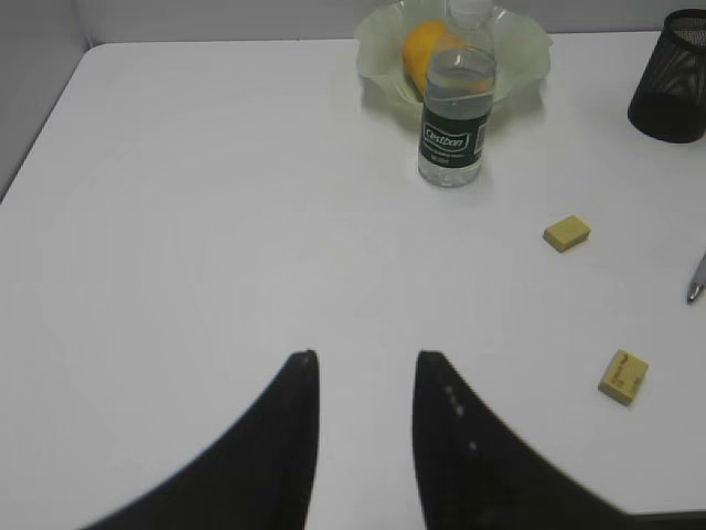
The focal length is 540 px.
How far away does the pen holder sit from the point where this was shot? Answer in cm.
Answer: 52.8 cm
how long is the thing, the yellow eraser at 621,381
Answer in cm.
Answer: 3.3 cm
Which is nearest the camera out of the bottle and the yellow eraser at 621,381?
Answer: the yellow eraser
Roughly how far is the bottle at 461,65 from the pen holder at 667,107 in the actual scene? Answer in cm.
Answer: 24.0 cm
